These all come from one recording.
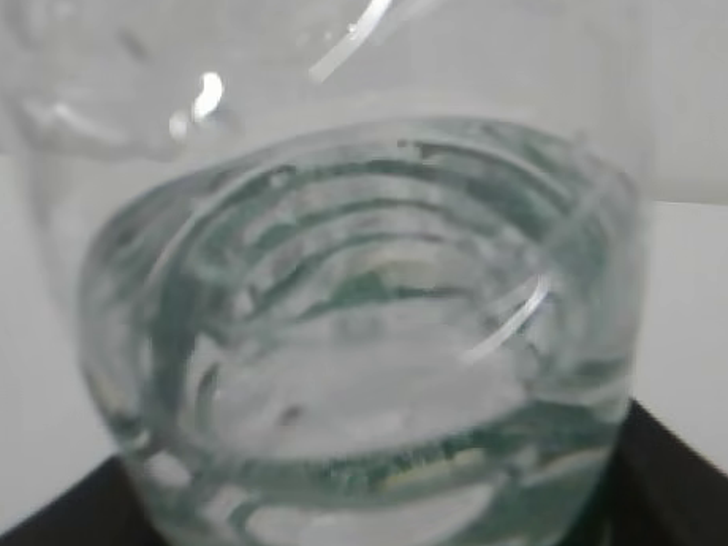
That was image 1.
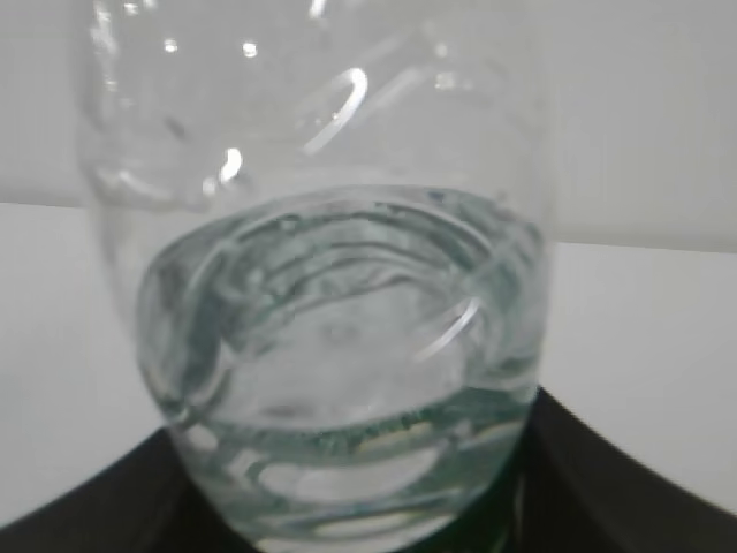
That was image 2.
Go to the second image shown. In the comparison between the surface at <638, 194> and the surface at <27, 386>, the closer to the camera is the surface at <27, 386>.
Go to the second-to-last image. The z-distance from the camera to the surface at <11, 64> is twenty inches.
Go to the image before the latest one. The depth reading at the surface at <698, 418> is twelve inches.
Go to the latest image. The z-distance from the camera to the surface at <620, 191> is sixteen inches.
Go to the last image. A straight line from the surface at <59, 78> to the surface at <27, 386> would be eleven inches long.
